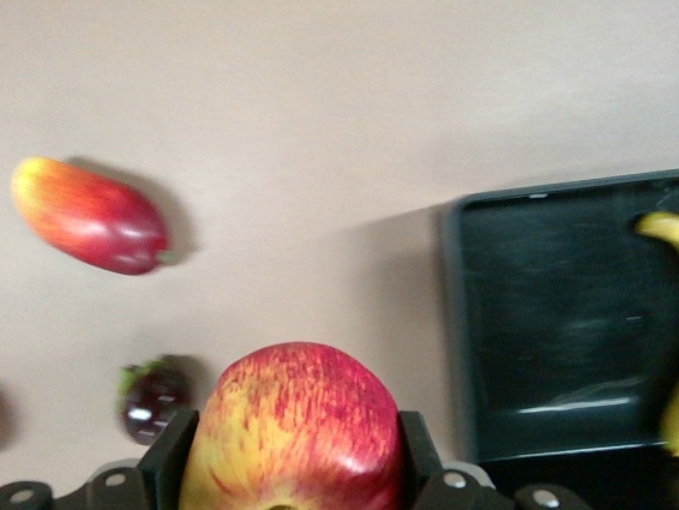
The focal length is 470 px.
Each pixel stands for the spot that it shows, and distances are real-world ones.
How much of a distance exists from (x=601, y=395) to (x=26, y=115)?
51.3 centimetres

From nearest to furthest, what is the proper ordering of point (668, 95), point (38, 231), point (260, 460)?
point (260, 460) < point (38, 231) < point (668, 95)

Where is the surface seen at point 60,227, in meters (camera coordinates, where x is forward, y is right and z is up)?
(0.314, -0.192, 0.019)

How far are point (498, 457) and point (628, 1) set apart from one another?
0.362 m

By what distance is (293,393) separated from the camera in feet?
0.416

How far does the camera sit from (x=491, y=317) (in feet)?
1.225

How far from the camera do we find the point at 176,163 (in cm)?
36.2

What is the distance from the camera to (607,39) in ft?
1.125

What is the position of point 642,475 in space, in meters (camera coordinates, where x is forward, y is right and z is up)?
(0.357, 0.234, -0.170)

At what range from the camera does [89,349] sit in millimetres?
386

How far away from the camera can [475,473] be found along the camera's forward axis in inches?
4.90

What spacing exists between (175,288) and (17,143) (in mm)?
168

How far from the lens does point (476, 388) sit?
1.256 ft

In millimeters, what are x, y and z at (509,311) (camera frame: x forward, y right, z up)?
(372, 135, -45)

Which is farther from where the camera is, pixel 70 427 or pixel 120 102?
pixel 70 427

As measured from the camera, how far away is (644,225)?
1.142ft

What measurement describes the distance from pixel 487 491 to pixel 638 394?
343mm

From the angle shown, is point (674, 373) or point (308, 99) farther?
point (674, 373)

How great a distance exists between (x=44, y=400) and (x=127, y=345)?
3.74 inches

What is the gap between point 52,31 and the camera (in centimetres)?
34.9

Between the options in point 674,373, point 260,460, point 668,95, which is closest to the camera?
point 260,460

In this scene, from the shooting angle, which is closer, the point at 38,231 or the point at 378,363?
the point at 38,231

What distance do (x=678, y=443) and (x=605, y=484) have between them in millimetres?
64
